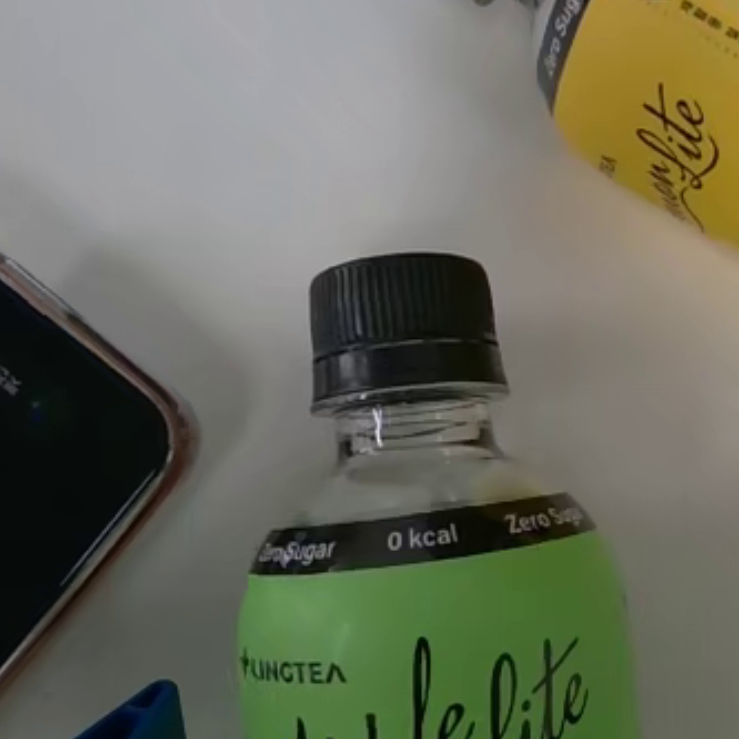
For reaching the black cap at pixel 407,318, does the dark phone go up or down in the picture?
[A] up
[B] down
-> A
With respect to the dark phone, is the black cap at pixel 407,318 on the right or the left as seen in the photo?
[A] left
[B] right
-> B
Hey, can you tell me if the black cap at pixel 407,318 is narrower than 10 millimetres?
[A] Yes
[B] No
-> B
